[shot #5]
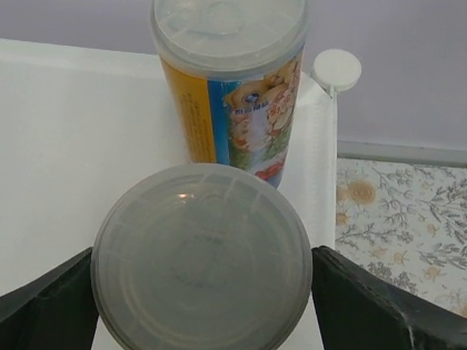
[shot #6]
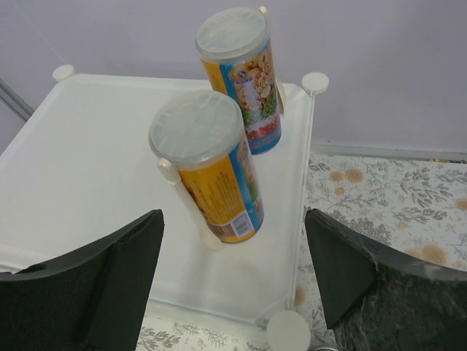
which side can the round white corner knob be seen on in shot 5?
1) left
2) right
2)
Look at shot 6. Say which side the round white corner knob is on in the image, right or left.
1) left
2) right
2)
